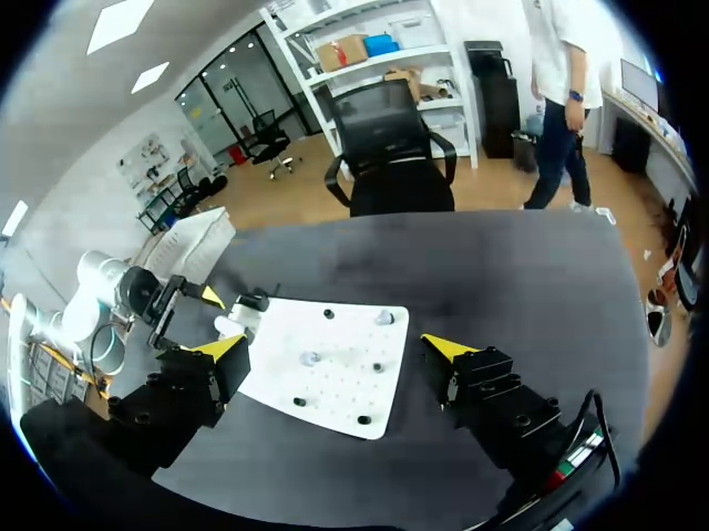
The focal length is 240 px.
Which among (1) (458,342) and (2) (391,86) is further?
(2) (391,86)

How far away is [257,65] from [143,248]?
11.700 ft

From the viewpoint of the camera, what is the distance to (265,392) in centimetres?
25.8

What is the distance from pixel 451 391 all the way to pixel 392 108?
1.24 metres

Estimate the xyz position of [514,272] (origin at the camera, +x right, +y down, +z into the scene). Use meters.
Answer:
(0.222, 0.019, 0.242)

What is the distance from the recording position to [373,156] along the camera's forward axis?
3.792 ft

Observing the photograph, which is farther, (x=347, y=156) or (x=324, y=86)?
(x=324, y=86)

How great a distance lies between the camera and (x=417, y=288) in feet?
0.95

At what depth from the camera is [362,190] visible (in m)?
1.11

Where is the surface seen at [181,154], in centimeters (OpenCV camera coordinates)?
(-314.4, -203.8, 347.2)

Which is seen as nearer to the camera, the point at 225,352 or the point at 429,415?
the point at 225,352

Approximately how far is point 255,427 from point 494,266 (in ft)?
1.24

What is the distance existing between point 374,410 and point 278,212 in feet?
7.18

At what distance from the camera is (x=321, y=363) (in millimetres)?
263

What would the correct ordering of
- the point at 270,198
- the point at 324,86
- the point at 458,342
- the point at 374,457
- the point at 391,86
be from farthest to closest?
the point at 270,198 → the point at 324,86 → the point at 391,86 → the point at 458,342 → the point at 374,457

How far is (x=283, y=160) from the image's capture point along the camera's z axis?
9.652 ft

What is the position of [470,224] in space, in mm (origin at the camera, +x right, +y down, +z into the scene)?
(198, -53, 322)

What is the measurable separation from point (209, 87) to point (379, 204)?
4.29 metres

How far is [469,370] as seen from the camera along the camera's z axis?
68 millimetres

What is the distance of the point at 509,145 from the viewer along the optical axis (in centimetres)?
140.6

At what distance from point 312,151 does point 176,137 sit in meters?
2.95

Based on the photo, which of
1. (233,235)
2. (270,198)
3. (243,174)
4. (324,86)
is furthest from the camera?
(243,174)

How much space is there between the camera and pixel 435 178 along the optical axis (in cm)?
98.2
